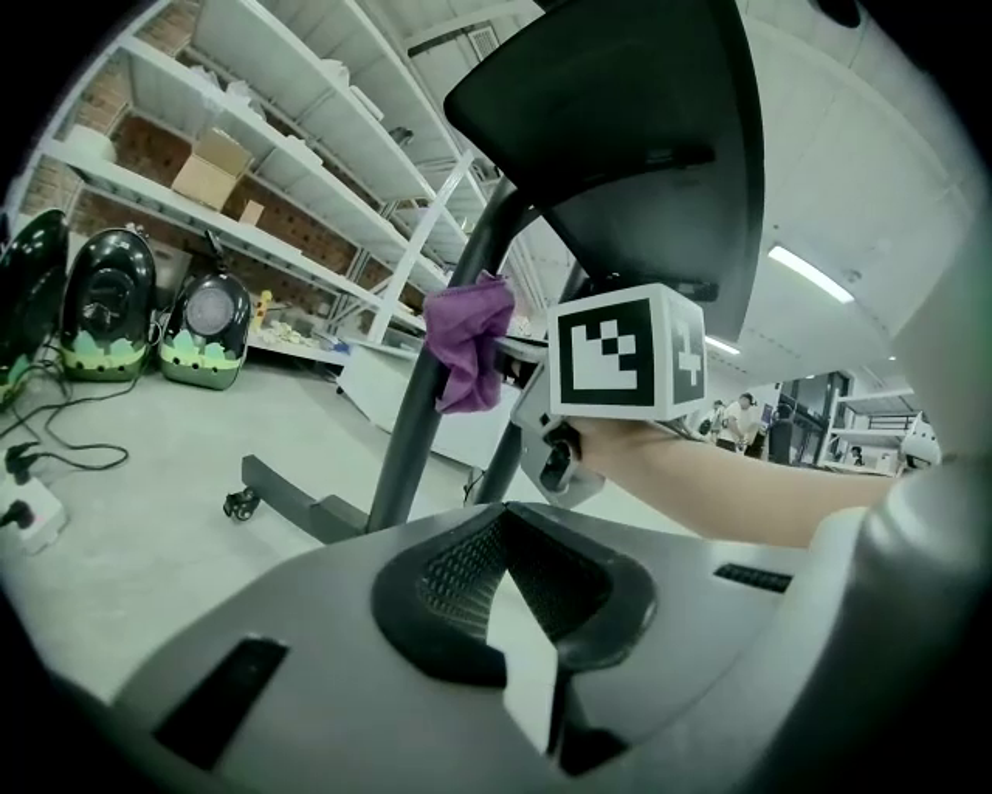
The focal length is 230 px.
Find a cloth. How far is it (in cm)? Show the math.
Position in the image: (467, 341)
Opposite edges: (468, 284), (468, 411)
Size in the image = 411 - 284 = 127 px
True size ≈ 13.1 cm
Depth = focal length × true size / size in the image = 230 × 13.1 / 127 = 23.7 cm
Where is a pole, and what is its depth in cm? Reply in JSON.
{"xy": [428, 405], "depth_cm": 24.8}
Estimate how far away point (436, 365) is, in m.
0.24
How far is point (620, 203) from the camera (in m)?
0.20
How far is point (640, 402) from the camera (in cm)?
10.0
